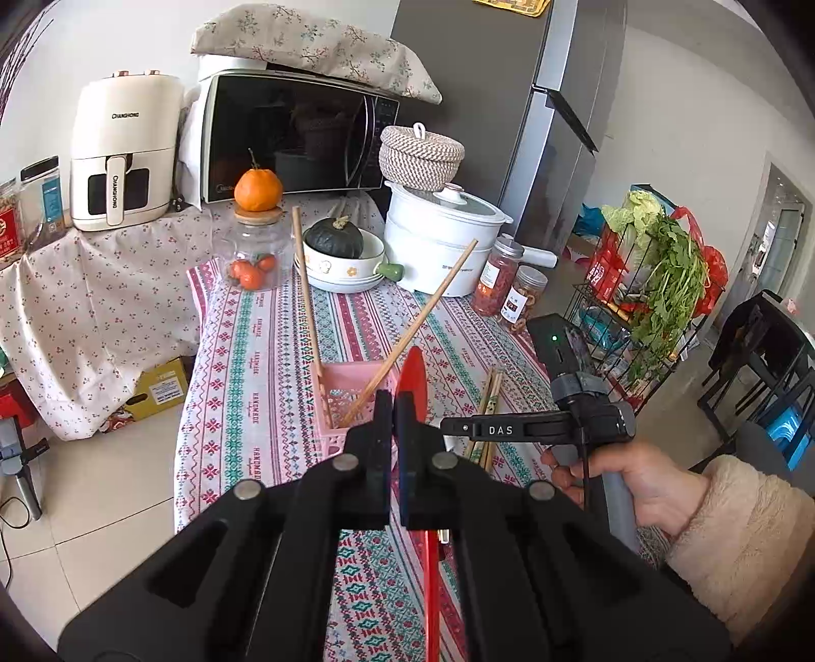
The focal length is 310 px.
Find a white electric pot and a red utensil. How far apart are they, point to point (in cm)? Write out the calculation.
White electric pot: at (428, 228), depth ≈ 50.8 cm
Red utensil: at (411, 380), depth ≈ 15.2 cm
Offset across the image ≈ 19.0 cm
Depth offset = 50.8 - 15.2 = 35.6 cm
Distance = sqrt(offset across the image^2 + depth offset^2) = sqrt(19.0^2 + 35.6^2) = 40.4 cm
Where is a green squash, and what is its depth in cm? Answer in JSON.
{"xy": [335, 238], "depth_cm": 49.1}
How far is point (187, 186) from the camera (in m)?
0.477
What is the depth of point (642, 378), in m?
0.427
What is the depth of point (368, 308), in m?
0.521
